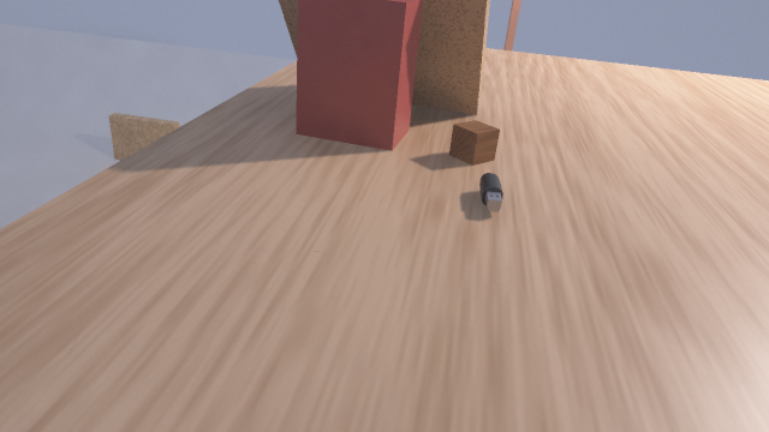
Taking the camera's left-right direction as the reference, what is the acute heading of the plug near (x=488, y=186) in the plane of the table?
85 deg
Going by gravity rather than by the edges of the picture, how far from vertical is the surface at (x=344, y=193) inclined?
90 deg
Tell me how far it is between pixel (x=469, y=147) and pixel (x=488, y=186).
0.070 m
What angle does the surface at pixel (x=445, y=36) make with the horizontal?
53 deg
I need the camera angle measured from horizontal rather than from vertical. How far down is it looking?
26 deg
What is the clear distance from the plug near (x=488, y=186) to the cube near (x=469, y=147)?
0.043 m
